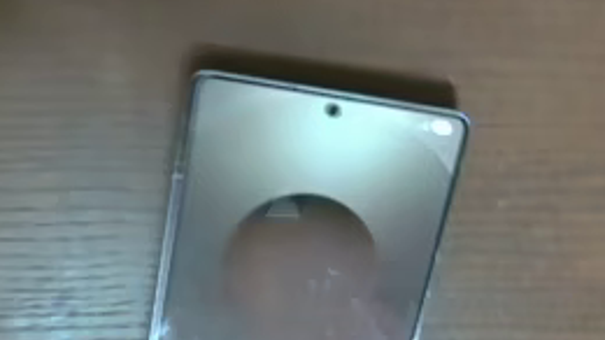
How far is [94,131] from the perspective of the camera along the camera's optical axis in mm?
208

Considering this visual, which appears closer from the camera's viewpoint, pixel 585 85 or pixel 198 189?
pixel 198 189

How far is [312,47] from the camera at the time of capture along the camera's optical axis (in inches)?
8.50

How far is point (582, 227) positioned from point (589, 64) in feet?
0.159

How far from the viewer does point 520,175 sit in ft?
0.772

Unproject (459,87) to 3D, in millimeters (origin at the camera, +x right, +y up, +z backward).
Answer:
(43, 23, -227)

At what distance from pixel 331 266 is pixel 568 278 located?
79mm

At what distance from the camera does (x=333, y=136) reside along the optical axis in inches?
8.30

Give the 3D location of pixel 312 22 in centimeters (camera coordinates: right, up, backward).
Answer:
(0.2, 4.0, -21.5)

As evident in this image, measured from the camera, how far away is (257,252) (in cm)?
21.4

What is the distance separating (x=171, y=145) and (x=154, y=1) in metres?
0.039

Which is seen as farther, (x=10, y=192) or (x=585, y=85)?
(x=585, y=85)

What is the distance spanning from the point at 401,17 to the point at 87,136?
0.092 m

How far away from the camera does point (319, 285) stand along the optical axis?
218mm

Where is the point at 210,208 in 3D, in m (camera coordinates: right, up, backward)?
(-0.026, -0.011, -0.211)

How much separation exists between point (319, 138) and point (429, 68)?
39 millimetres

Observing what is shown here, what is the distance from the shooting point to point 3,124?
0.664 feet

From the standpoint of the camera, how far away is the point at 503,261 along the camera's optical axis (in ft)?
0.786

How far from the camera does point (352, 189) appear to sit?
21.5cm

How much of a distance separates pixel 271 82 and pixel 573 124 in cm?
9.2
